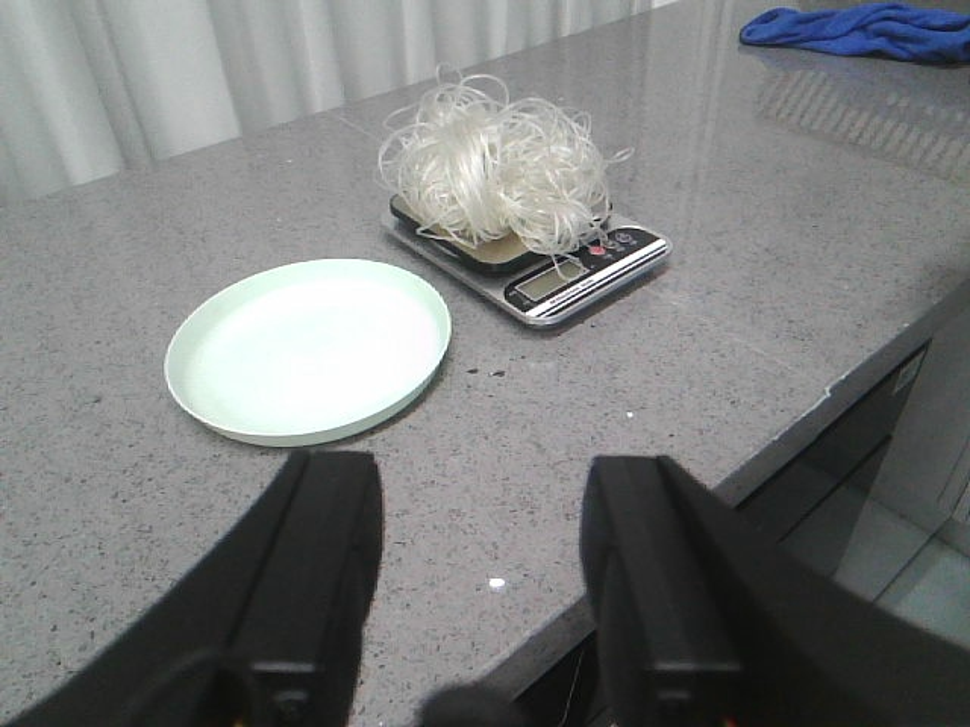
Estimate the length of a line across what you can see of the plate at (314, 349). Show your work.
Physical span ≈ 17.9 cm
Edges: (168, 388), (449, 318)
Span in the image = √((449 − 168)² + (388 − 318)²) = 290 px
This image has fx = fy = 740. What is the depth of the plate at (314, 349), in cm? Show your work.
Depth = focal length × physical span / span in the image = 740 × 17.9 / 290 = 45.7 cm
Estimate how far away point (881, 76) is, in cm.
86.8
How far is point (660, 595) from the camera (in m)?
0.085
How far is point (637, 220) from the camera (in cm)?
63.2
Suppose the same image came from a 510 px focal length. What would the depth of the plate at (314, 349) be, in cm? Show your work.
Depth = focal length × physical span / span in the image = 510 × 17.9 / 290 = 31.5 cm
